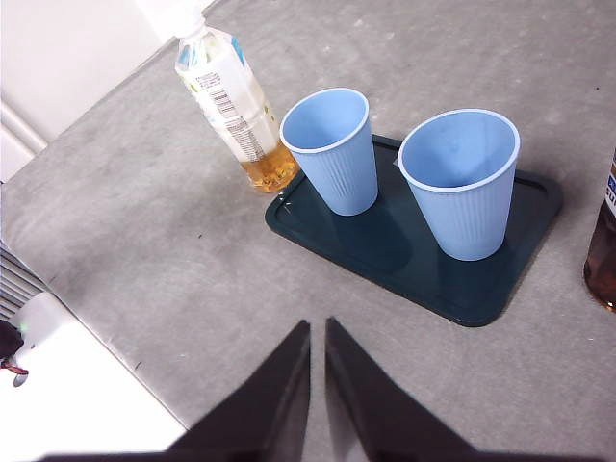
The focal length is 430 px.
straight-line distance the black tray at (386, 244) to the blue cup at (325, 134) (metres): 0.125
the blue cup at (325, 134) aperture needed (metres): 0.073
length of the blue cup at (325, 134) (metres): 0.120
